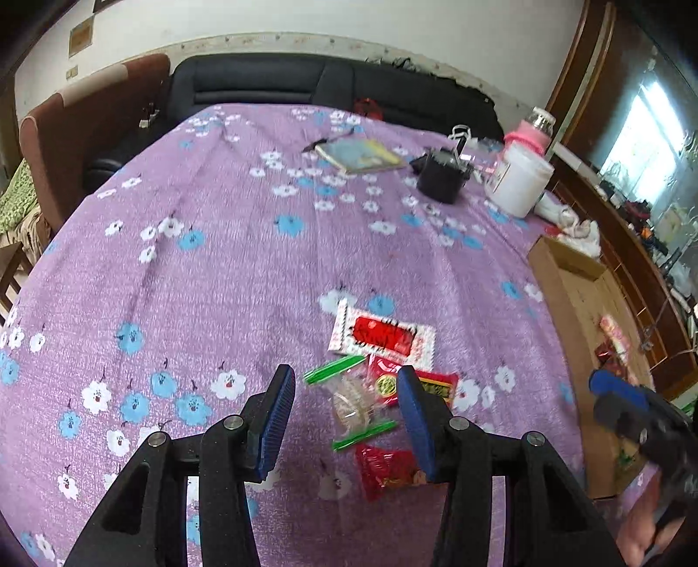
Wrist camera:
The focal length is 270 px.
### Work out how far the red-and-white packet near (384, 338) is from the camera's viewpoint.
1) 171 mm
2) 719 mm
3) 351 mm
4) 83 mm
1)

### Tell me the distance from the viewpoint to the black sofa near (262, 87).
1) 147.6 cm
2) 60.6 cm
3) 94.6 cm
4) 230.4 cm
3)

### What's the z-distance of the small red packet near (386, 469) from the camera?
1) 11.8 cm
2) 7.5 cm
1)

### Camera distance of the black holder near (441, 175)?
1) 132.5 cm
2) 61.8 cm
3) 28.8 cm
3)

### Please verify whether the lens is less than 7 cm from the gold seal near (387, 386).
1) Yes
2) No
2)

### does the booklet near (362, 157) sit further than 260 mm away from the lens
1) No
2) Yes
2)

